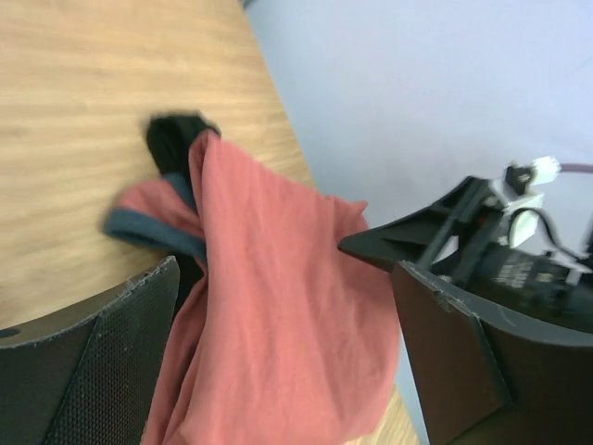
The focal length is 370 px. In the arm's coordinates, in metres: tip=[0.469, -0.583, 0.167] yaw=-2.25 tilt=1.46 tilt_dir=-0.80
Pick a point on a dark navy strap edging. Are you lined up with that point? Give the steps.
Dark navy strap edging: at (126, 224)
Where the gripper would land if lowered straight down: (127, 326)
Offset right in the image ≈ -0.025 m
Offset up in the image ≈ 0.053 m
Image right, in the arm's axes = (cos(yaw), sin(yaw)) = (cos(-2.25), sin(-2.25)) = (-0.628, -0.778)
Image up, in the arm's axes = (-sin(yaw), cos(yaw)) = (0.778, -0.628)
Move = offset right × image right + offset up × image up = -0.025 × (-0.628, -0.778) + 0.053 × (0.778, -0.628) = (0.057, -0.014) m
New position = tip + move = (0.469, -0.583) + (0.057, -0.014) = (0.526, -0.597) m
Distance to move = √(0.057² + (-0.014)²) = 0.059 m
Lined up (within 0.02 m)? 0.059 ≥ 0.02, so no
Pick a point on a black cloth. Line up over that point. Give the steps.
Black cloth: at (171, 133)
Where the gripper would land if lowered straight down: (127, 326)
Offset right in the image ≈ -0.012 m (measured in the arm's xy plane; from this camera angle, the point appears right of the landing spot)
Offset up in the image ≈ 0.136 m
Image right, in the arm's axes = (cos(yaw), sin(yaw)) = (cos(-2.25), sin(-2.25)) = (-0.628, -0.778)
Image up, in the arm's axes = (-sin(yaw), cos(yaw)) = (0.778, -0.628)
Move = offset right × image right + offset up × image up = -0.012 × (-0.628, -0.778) + 0.136 × (0.778, -0.628) = (0.113, -0.076) m
New position = tip + move = (0.469, -0.583) + (0.113, -0.076) = (0.582, -0.659) m
Distance to move = √(0.113² + (-0.076)²) = 0.136 m
Already lined up (within 0.02 m)? 0.136 ≥ 0.02, so no
